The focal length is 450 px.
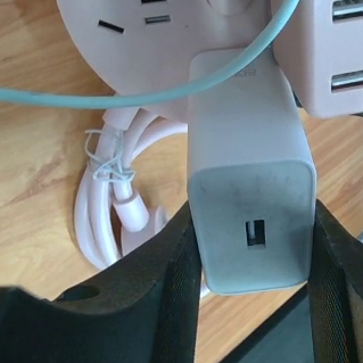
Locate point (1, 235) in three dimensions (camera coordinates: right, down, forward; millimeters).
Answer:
(-66, 19, 180)

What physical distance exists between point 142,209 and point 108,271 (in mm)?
116

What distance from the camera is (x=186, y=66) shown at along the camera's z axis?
0.501 feet

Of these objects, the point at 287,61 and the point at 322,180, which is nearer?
the point at 287,61

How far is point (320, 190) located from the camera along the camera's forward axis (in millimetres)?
317

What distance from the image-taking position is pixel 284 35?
115 millimetres

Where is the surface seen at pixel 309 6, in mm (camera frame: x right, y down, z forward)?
(29, -40, 95)

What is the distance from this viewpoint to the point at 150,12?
144mm

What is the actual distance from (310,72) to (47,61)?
9.6 cm

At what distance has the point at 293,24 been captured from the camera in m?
0.105

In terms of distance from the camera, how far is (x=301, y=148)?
0.352 ft

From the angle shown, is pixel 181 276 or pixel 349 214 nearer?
pixel 181 276

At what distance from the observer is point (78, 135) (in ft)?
0.592

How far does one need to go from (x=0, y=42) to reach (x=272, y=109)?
3.56 inches

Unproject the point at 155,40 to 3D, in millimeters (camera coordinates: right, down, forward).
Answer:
(-9, -47, 149)

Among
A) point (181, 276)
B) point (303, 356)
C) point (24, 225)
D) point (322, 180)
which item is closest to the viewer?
point (181, 276)

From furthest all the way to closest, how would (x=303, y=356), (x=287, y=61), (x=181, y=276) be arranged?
(x=303, y=356), (x=287, y=61), (x=181, y=276)

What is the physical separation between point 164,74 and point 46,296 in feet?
0.368

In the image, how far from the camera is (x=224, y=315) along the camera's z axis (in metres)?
0.307

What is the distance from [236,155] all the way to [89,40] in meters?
0.073

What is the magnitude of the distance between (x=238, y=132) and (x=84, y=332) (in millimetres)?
74

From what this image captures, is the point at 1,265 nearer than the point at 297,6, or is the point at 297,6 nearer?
the point at 297,6

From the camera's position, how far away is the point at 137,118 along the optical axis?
18.4 centimetres
